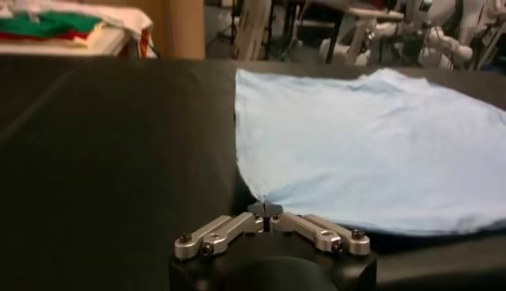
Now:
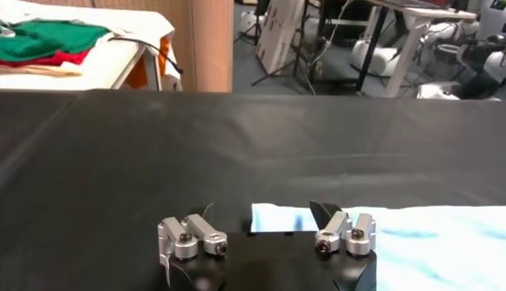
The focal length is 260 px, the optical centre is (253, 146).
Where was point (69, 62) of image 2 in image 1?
[78, 37]
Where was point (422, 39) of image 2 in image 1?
[369, 35]
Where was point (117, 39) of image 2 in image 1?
[108, 27]
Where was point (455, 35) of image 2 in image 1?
[396, 33]
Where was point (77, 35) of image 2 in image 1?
[82, 20]
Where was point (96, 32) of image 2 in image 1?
[94, 19]
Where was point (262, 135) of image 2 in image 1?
[205, 77]
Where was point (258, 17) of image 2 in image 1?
[234, 19]
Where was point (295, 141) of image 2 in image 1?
[225, 80]
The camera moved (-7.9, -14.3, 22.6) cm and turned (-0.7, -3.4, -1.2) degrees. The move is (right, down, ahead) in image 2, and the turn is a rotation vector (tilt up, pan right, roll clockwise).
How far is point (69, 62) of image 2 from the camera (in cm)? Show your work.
Match in image 1: (78, 37)
Lens distortion: small
Corrected for the turn = (78, 37) rotated by (0.7, 3.4, 1.2) degrees = (101, 34)
Disparity in x = 101 - 69 = 32 px
Pixels from centre = 101 - 253 = -152 px
Depth = (focal length * move right - pixels from centre * move ahead) / disparity = (260 * (-7.9) - (-152) * 22.6) / 32 = (-2054 - (-3435.2)) / 32 = 1381.2 / 32 = 43.2 cm
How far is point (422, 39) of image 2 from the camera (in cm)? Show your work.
Match in image 1: (369, 35)
Lens distortion: small
Corrected for the turn = (369, 35) rotated by (0.7, 3.4, 1.2) degrees = (391, 31)
Disparity in x = 391 - 422 = -31 px
Pixels from centre = 391 - 253 = 138 px
Depth = (focal length * move right - pixels from centre * move ahead) / disparity = (260 * (-7.9) - 138 * 22.6) / (-31) = (-2054 - 3118.8) / (-31) = -5172.8 / (-31) = 166.9 cm
